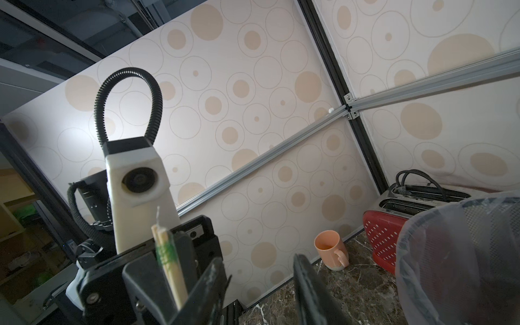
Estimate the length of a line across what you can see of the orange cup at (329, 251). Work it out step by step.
True size ≈ 8.5 cm
Edge pixels: (320, 256), (344, 244)
Size in pixels = √((344 − 320)² + (256 − 244)²) = 27 px
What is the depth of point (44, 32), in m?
1.48
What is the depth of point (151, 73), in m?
0.59
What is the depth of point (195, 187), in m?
0.66
